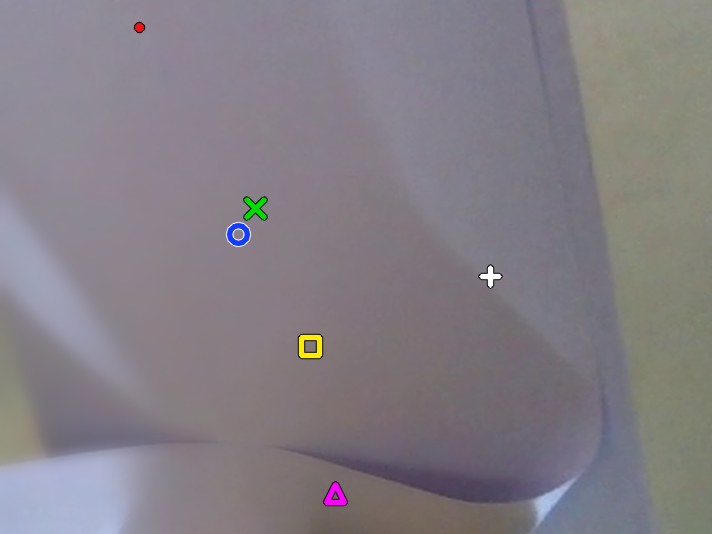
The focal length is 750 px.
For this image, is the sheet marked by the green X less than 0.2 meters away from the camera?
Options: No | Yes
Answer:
Yes
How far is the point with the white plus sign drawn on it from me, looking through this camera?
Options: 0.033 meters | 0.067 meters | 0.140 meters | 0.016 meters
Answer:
0.067 meters
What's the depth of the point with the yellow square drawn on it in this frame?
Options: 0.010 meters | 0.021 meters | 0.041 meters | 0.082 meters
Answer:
0.082 meters
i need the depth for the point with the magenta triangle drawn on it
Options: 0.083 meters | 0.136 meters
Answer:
0.083 meters
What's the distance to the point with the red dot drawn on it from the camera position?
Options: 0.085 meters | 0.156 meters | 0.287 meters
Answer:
0.085 meters
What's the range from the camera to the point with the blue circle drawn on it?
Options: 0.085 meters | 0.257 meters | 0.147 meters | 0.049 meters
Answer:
0.085 meters
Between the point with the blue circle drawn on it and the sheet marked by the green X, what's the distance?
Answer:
0.004 meters
